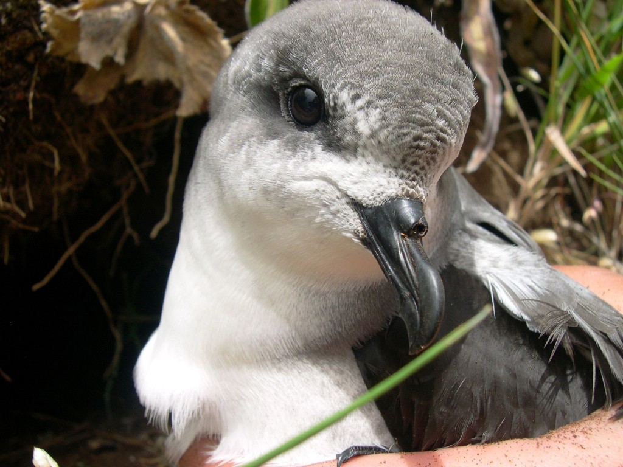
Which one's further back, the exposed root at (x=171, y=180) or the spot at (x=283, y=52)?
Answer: exposed root at (x=171, y=180)
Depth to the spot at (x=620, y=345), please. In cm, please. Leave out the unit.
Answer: 20.9
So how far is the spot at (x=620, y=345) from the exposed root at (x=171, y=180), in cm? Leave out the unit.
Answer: 15.0
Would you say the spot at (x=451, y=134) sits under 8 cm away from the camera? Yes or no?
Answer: no
